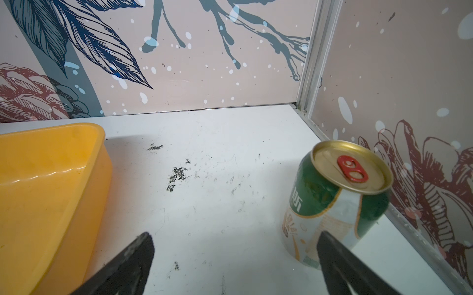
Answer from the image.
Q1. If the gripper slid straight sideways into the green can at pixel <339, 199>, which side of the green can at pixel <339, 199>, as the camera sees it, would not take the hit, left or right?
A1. right

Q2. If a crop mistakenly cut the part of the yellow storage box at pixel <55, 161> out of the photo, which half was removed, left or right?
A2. left

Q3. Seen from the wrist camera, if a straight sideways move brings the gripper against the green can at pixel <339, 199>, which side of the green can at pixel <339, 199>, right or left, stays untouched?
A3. right

